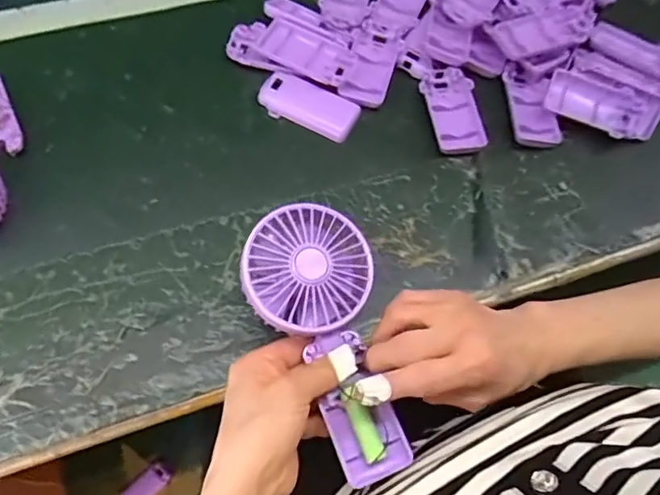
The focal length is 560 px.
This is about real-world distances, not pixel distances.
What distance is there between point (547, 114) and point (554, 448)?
0.37m

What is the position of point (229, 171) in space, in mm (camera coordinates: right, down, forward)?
(-90, -69, 501)

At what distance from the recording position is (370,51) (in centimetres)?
56.9

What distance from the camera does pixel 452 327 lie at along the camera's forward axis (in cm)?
34.7

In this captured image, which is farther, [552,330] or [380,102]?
[380,102]

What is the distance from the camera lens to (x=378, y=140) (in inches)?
20.93

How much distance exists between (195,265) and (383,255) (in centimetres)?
15.8

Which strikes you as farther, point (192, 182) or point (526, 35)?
point (526, 35)

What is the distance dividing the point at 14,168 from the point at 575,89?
524 mm

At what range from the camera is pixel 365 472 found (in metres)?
0.35

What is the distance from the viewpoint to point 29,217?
47.0cm

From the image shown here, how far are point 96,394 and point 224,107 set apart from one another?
0.28 meters

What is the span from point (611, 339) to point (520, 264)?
0.380ft

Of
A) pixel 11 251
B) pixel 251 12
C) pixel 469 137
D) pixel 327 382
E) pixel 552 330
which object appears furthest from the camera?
pixel 251 12

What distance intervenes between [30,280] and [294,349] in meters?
0.23

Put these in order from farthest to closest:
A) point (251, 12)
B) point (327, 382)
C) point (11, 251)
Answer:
point (251, 12) > point (11, 251) > point (327, 382)

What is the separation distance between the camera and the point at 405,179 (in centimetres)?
51.1

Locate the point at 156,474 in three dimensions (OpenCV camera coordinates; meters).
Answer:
(-0.331, 0.435, 1.066)

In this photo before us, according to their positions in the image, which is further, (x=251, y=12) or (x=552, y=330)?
(x=251, y=12)

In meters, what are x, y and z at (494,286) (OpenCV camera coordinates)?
(0.139, 0.033, 0.470)

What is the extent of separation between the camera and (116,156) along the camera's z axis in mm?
499

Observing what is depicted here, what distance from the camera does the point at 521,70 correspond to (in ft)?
1.86

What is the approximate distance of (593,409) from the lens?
30.6cm
